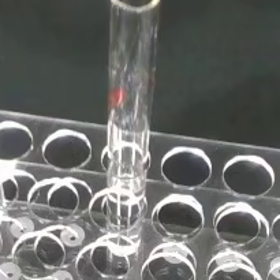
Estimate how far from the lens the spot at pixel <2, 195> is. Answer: Around 33.3 cm.
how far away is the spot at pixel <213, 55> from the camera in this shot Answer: Around 46.1 cm.
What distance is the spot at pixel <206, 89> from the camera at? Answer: Around 44.6 cm.
